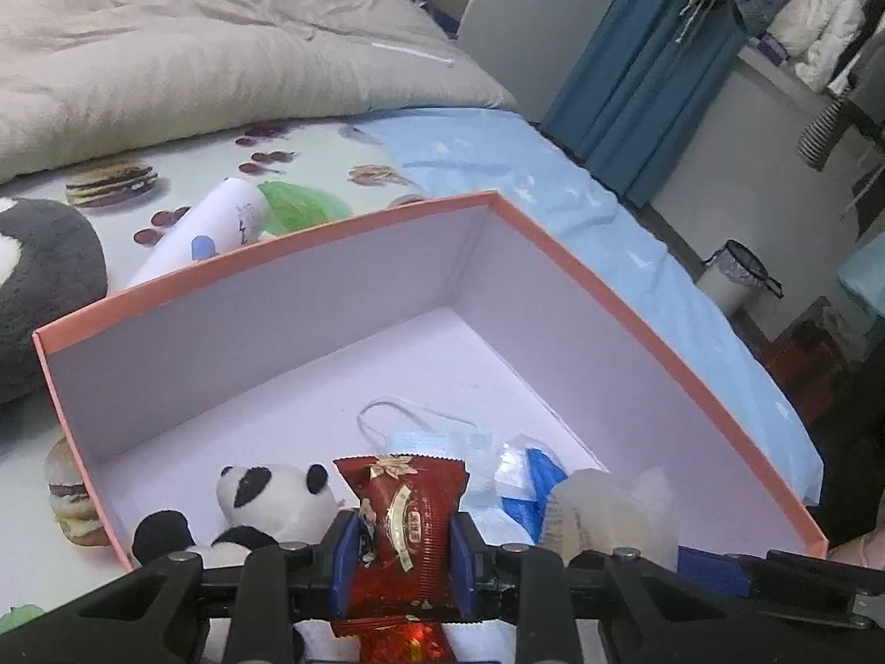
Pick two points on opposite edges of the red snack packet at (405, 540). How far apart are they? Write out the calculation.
Physical span ≈ 5.0 cm
Edges: (400, 455), (410, 612)
Apparent span = √((410 − 400)² + (612 − 455)²) = 157 px
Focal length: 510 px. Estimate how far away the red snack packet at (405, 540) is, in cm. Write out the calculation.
Depth = focal length × physical span ÷ apparent span = 510 × 5.0 ÷ 157 = 16.2 cm
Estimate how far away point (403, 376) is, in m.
0.363
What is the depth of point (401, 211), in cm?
28.7
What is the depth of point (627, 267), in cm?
56.5
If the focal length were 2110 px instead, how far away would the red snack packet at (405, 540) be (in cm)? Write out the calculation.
Depth = focal length × physical span ÷ apparent span = 2110 × 5.0 ÷ 157 = 67.2 cm
